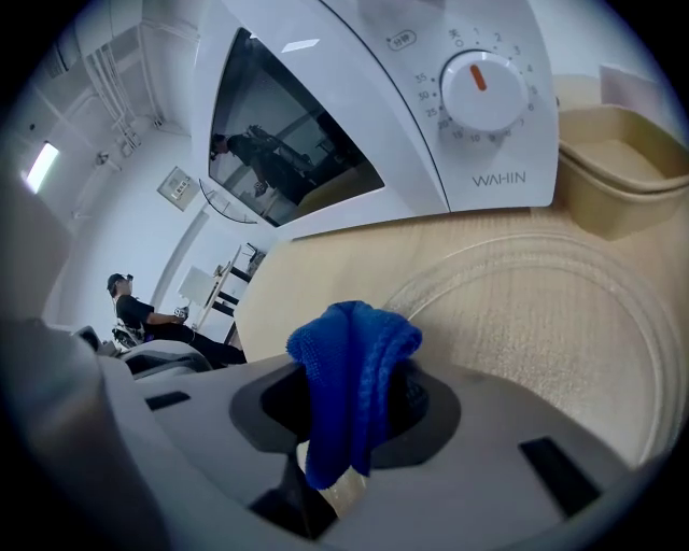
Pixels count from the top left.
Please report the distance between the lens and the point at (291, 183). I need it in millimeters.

174 mm

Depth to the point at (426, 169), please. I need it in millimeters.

84 mm

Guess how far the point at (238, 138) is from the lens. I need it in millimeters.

126 mm

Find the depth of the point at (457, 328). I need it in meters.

0.090 m

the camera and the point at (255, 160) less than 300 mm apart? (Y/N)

Y

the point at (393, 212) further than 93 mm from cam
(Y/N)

Y

